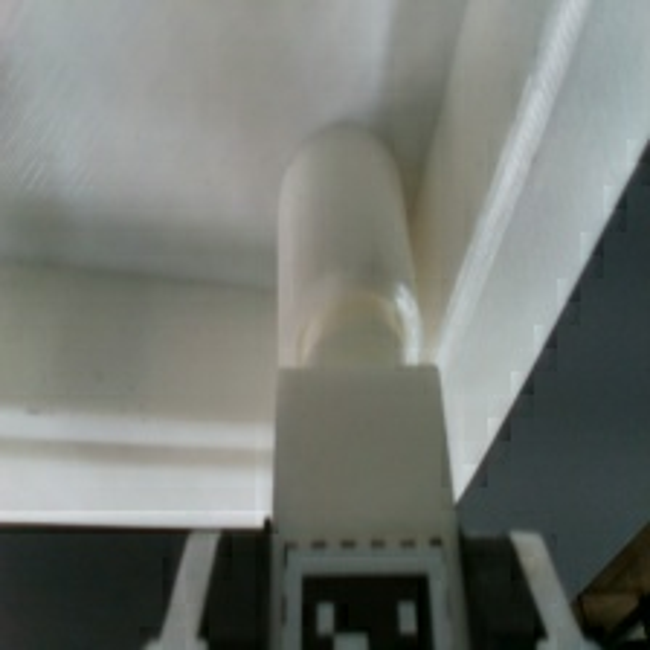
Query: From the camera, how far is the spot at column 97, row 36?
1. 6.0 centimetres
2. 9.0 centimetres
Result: 2. 9.0 centimetres
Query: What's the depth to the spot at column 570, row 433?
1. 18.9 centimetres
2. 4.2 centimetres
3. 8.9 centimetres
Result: 1. 18.9 centimetres
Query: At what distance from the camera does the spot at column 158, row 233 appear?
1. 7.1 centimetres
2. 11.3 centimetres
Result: 2. 11.3 centimetres
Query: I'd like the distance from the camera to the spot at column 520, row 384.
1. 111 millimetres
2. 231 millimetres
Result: 1. 111 millimetres
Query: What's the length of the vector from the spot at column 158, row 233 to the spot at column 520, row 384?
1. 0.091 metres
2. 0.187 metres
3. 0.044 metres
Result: 1. 0.091 metres
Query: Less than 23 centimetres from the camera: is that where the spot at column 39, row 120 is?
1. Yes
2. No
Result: 1. Yes
